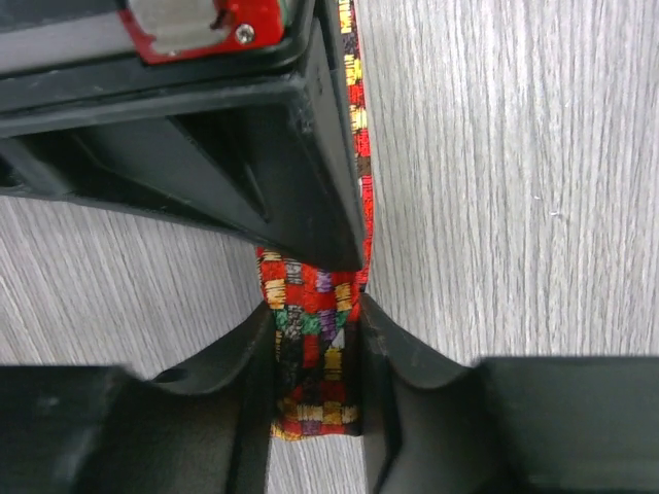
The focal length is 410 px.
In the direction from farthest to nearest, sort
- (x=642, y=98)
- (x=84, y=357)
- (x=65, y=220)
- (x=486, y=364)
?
(x=84, y=357) → (x=65, y=220) → (x=642, y=98) → (x=486, y=364)

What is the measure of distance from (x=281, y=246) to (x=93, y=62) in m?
0.06

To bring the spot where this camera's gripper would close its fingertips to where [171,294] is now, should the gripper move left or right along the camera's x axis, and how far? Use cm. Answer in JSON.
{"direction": "left", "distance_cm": 5.9}

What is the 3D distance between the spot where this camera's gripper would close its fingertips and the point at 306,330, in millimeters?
30

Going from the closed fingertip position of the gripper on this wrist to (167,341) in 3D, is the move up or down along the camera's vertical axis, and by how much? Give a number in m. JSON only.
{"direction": "down", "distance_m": 0.019}

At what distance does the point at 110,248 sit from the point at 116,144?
0.08 m

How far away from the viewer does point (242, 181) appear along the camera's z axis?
0.09m

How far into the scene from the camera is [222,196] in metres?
0.09

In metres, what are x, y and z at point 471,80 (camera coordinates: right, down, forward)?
(0.043, -0.052, 0.123)

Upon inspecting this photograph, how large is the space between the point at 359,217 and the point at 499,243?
6.2 cm

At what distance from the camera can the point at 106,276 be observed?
15.7cm

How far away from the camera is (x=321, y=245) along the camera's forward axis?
104mm

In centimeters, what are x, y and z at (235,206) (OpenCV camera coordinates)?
(-2.2, -1.0, 9.2)

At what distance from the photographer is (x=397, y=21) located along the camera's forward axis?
120mm

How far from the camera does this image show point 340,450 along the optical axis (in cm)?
17.6

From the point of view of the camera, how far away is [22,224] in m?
0.15

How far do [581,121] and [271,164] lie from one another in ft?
0.34

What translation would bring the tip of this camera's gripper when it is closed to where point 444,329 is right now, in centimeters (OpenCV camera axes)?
(4.6, 1.2, 0.3)

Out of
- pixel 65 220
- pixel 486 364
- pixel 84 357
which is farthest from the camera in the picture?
pixel 84 357

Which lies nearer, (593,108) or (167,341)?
(593,108)

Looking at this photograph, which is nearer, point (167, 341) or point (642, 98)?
point (642, 98)

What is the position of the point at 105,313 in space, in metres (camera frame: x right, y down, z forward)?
(-0.091, 0.026, 0.163)

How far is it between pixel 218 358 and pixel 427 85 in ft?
0.33

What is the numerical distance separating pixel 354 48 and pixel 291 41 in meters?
0.06

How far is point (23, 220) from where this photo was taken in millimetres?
152

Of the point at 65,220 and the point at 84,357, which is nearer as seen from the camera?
the point at 65,220

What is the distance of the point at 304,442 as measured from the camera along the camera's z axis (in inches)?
6.94
